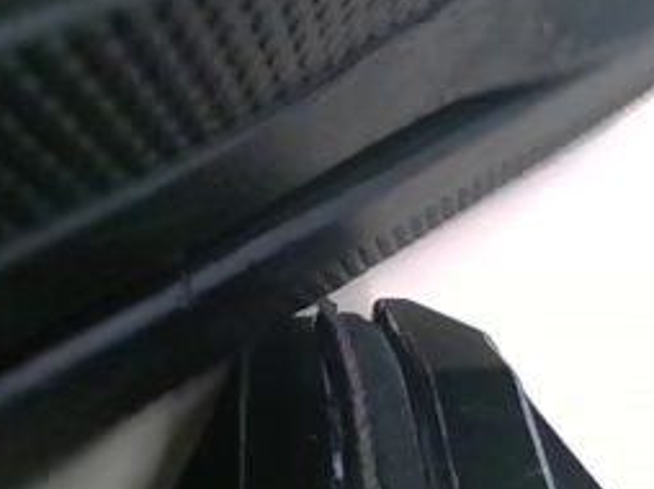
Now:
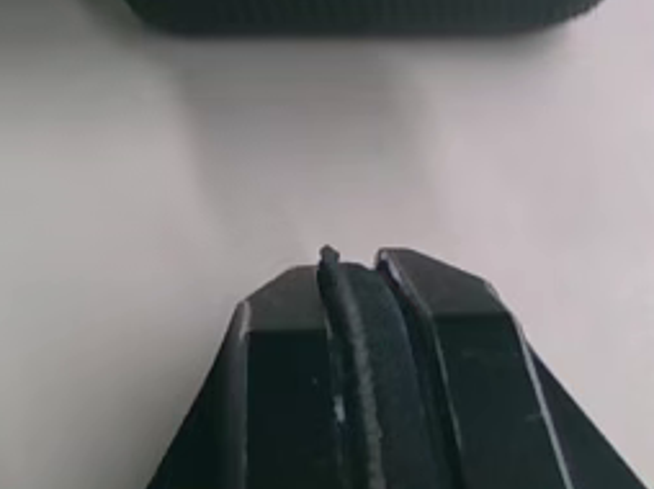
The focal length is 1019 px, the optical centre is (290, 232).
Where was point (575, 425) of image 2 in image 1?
on the gripper
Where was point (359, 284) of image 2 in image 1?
on the gripper
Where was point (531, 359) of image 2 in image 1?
on the gripper
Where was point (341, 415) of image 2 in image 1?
on the gripper
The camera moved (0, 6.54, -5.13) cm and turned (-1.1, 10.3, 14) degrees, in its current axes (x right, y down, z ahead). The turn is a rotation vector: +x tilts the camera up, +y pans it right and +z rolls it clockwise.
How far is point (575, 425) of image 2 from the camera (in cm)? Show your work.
In image 1: it moves with the camera, so can't triangulate
Depth by eye: about 6.8 cm
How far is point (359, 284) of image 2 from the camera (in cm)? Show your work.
In image 1: it moves with the camera, so can't triangulate
Depth by eye: about 7.8 cm
